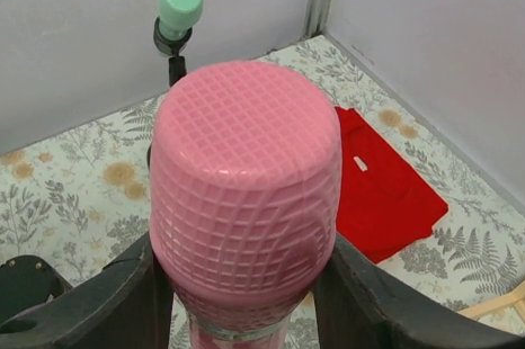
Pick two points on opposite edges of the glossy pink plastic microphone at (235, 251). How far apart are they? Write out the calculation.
True size ≈ 4.0 cm
Opposite edges: (154, 251), (330, 251)
Apparent size = 330 - 154 = 176 px
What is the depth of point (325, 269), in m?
0.119
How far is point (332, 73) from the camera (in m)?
0.883
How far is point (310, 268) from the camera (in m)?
0.110
